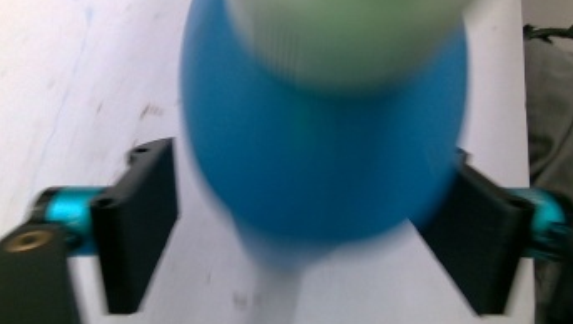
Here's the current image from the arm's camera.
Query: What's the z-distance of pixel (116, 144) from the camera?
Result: I'd estimate 22.1 centimetres.
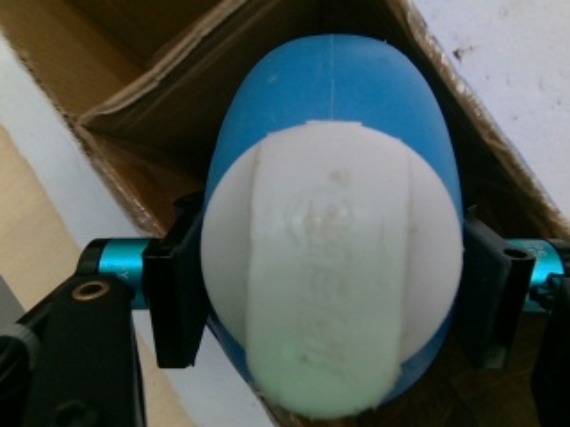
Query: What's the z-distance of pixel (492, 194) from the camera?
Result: I'd estimate 10.9 centimetres.
